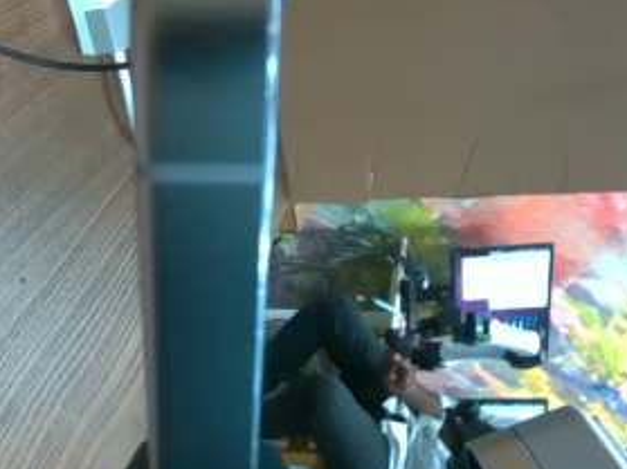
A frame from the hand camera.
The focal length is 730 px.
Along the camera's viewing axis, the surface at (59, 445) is 0.428 m out.
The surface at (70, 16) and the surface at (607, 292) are 2.541 m apart.
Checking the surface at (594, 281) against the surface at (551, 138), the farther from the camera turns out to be the surface at (594, 281).
